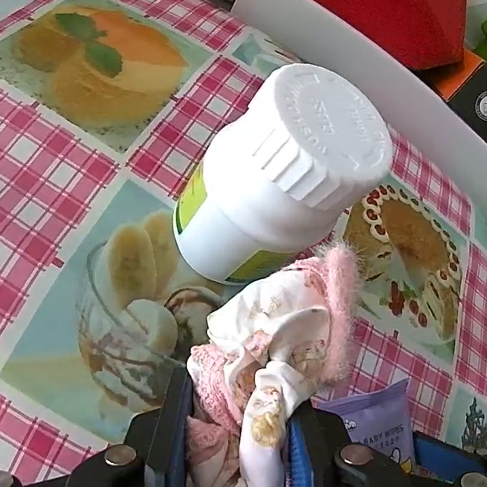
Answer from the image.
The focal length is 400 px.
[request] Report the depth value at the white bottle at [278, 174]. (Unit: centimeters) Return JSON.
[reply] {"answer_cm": 11.5}
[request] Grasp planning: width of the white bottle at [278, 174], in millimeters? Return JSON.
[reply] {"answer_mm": 53}
